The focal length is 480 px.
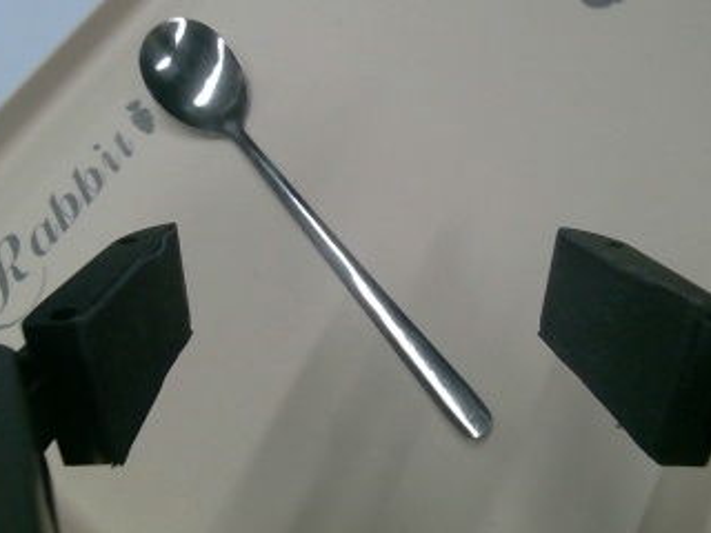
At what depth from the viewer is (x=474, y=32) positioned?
18.9cm

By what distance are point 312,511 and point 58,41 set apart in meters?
0.232

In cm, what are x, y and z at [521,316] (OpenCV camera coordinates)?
(4.9, 1.5, 14.6)

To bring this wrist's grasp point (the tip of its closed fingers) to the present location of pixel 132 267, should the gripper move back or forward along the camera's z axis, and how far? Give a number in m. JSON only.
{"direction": "back", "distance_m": 0.024}

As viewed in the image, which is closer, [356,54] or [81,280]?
[81,280]

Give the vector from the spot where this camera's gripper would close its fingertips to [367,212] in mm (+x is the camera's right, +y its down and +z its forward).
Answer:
(4, -14, 56)

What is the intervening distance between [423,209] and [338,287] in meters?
0.039

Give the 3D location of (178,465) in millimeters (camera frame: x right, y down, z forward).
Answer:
(-52, 59, 139)

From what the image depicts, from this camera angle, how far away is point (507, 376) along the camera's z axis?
14.0 centimetres

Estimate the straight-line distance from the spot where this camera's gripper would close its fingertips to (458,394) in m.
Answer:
0.059

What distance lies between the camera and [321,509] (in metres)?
0.131

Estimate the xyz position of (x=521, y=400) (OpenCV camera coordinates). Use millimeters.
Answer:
(46, 38, 137)

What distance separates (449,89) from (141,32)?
13.9 cm

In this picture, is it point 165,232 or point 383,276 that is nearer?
point 165,232

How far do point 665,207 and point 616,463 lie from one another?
8.0cm

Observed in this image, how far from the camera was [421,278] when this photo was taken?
6.05 inches

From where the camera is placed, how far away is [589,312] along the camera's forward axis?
0.306 feet

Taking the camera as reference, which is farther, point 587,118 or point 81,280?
point 587,118

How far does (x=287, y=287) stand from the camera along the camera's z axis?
15.7cm

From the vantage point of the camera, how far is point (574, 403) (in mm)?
136

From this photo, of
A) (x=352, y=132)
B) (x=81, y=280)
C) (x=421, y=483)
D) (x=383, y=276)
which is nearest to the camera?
(x=81, y=280)

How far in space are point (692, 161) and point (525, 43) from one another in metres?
0.071

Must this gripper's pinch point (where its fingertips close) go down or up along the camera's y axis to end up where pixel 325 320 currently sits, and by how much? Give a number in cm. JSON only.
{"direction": "down", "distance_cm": 2.2}

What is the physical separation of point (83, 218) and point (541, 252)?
16.2cm

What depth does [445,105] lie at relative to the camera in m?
0.177

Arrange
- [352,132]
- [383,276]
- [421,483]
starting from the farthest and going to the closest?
[352,132] > [383,276] > [421,483]

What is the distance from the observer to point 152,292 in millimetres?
89
